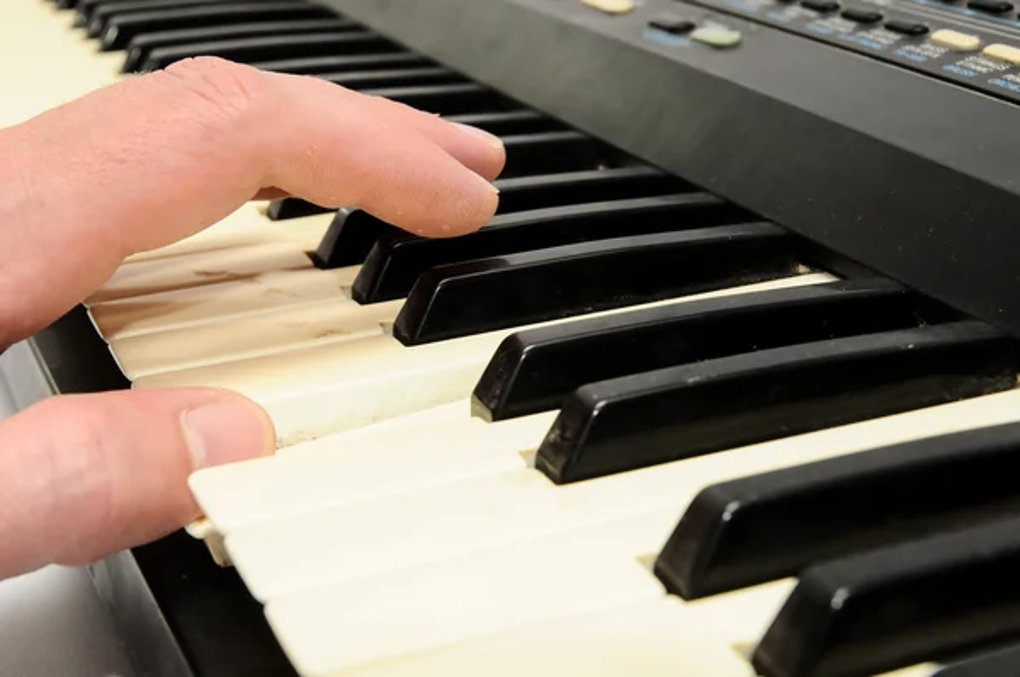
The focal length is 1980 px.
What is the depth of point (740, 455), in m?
0.304
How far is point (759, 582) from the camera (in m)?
0.274
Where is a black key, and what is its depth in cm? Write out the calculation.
Position in the image: (770, 395)
Edge pixels: (543, 443), (1012, 347)
Size in pixels = sqrt((1012 - 543)^2 + (443 - 347)^2) = 479 px
Actual size: about 7.5 cm
Distance = focal length * actual size / size in pixels = 1980 * 7.5 / 479 = 31.0 cm
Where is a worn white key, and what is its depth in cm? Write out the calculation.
Position in the image: (374, 376)
Edge pixels: (140, 386), (828, 279)
Size in pixels = sqrt((828 - 140)^2 + (386 - 279)^2) = 696 px
Actual size: about 11.7 cm
Distance = focal length * actual size / size in pixels = 1980 * 11.7 / 696 = 33.3 cm
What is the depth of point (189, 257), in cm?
39.0
